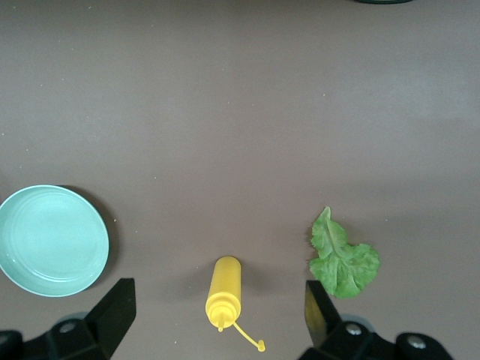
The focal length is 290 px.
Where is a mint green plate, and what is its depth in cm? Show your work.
Pixel: (54, 235)
Opposite edges: (54, 186), (54, 296)
Size in the image = 296 - 186 = 110 px
Actual size ≈ 19.7 cm
Depth = focal length * actual size / size in the image = 290 * 19.7 / 110 = 51.9 cm
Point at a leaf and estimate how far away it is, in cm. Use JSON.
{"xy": [346, 266], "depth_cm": 51.1}
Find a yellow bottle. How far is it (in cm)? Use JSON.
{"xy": [222, 307], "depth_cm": 37.3}
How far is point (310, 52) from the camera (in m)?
0.47
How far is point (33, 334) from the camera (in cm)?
54.2
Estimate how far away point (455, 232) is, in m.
0.51
